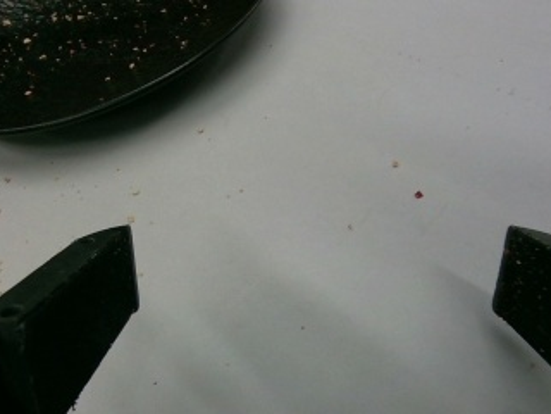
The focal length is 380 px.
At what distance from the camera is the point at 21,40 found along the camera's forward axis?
0.757ft

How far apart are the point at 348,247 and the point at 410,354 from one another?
37mm

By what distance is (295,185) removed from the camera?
141 millimetres

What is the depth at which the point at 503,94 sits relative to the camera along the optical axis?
0.148 meters

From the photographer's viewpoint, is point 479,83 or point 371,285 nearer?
point 371,285

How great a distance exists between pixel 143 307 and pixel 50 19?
0.719 ft

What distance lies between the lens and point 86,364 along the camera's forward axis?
6.8cm

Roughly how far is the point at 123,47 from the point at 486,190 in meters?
0.193

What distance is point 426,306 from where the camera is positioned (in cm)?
10.7

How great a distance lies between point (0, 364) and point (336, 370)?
0.077m

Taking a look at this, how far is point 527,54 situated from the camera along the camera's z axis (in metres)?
0.158

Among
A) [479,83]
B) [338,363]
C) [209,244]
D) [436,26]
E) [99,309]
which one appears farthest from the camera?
[436,26]

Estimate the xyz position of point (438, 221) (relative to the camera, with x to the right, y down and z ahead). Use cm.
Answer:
(5.3, 0.5, 12.1)

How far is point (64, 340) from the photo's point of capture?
63 mm

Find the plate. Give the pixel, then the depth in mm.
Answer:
(69, 52), 214 mm

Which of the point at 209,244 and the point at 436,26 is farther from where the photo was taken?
the point at 436,26

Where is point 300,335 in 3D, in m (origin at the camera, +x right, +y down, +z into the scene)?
(0.007, 0.037, 0.109)

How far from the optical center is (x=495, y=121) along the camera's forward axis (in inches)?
5.53
